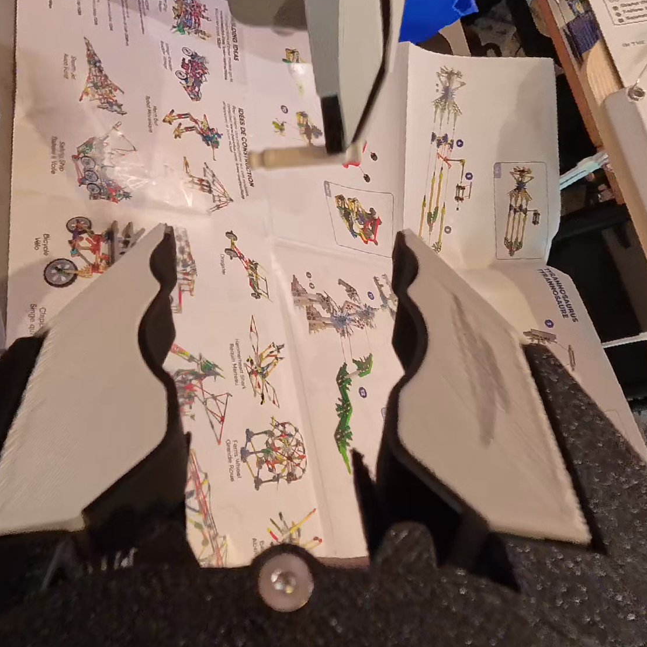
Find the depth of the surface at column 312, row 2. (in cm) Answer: about 10.7 cm
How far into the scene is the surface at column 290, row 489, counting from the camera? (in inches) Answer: about 9.7 in
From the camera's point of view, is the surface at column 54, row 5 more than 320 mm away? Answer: no
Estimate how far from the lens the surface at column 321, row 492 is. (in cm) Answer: about 25.8 cm
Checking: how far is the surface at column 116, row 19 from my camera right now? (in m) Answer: about 0.252 m
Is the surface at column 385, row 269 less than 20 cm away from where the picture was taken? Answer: no
